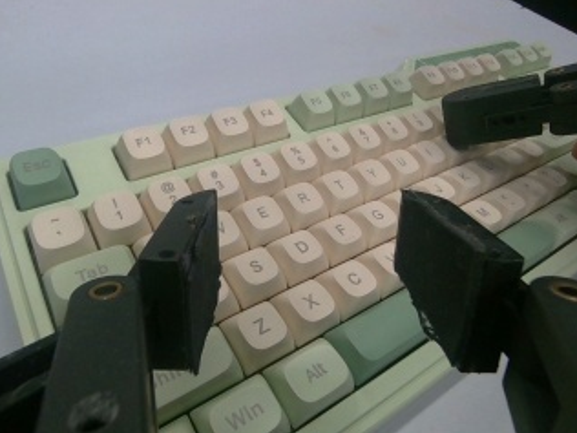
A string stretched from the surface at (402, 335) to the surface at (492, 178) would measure 104 millimeters.
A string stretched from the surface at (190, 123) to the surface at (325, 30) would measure 228 millimeters.
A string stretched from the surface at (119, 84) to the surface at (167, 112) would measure 38 millimeters.
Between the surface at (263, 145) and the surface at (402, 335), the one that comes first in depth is the surface at (402, 335).
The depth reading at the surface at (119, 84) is 233 millimeters.
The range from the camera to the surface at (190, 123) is 160 millimeters.
